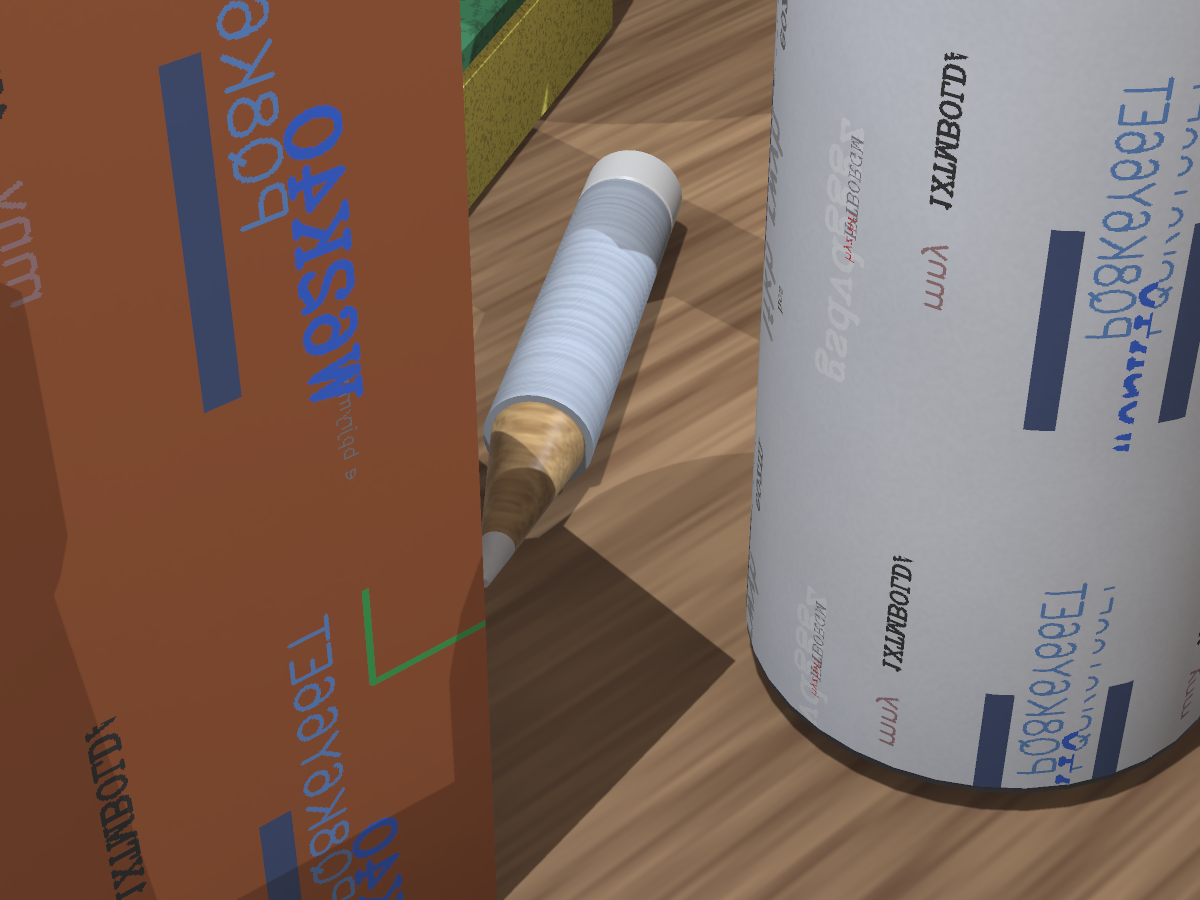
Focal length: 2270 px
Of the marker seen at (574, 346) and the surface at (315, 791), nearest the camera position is the surface at (315, 791).
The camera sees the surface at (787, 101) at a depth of 26 cm.
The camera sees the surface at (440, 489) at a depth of 24 cm.
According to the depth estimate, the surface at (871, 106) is 24 cm from the camera.
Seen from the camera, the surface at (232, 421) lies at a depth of 21 cm.
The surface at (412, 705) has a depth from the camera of 25 cm.
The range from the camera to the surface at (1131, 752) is 29 cm.
